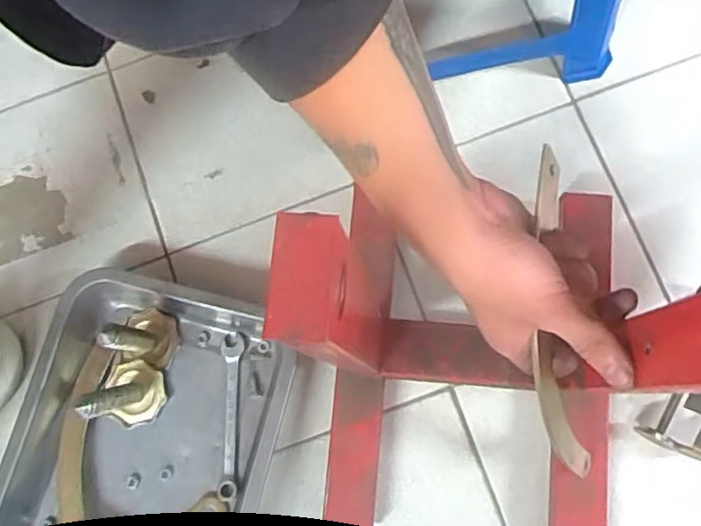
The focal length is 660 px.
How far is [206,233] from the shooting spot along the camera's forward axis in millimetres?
619

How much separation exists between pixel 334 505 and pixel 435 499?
9.0 centimetres

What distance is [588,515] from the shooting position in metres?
0.51

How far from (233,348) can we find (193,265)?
3.50 inches

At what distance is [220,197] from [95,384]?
8.10 inches

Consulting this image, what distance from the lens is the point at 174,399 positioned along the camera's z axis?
58.9 cm

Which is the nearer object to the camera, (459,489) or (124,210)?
(459,489)

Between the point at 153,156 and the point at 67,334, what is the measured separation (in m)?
0.19

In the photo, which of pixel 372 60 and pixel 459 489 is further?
pixel 459 489

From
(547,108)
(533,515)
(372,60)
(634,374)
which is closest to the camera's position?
(372,60)

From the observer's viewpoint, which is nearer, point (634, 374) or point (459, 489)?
point (634, 374)

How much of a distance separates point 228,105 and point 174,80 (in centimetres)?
6.3

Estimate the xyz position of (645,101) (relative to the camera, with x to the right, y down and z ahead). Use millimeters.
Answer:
(273, -150, 608)

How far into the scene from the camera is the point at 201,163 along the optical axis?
63.1cm

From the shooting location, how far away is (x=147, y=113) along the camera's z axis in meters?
0.65

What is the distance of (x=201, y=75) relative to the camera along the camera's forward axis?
2.115 ft

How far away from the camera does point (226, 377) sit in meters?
0.59

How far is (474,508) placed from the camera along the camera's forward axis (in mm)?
553

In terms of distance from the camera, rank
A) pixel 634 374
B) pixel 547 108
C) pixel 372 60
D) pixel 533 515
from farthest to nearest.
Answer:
pixel 547 108
pixel 533 515
pixel 634 374
pixel 372 60

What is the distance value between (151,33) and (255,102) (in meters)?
0.42

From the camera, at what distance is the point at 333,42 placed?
0.840 feet

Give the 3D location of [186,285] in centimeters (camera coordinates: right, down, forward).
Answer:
(-15.2, 2.1, 60.9)

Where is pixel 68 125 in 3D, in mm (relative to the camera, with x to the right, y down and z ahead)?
(-282, -137, 656)
